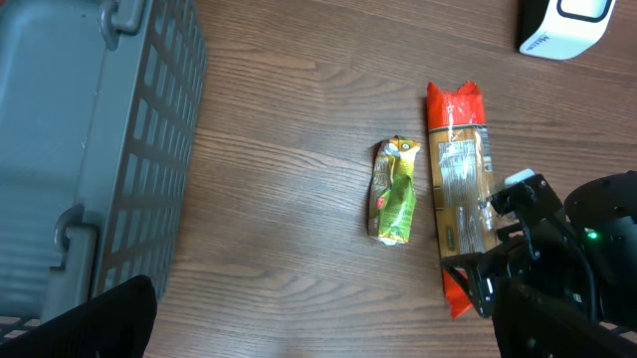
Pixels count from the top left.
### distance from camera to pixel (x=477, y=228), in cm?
Looks like 40.3 centimetres.

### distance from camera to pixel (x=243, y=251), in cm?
Looks like 41.6 centimetres.

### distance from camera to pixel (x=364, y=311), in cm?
Looks like 42.5 centimetres.

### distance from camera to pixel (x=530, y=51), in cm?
Looks like 46.5 centimetres.

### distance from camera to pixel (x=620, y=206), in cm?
Looks like 20.7 centimetres.

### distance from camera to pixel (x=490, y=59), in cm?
Looks like 47.1 centimetres.

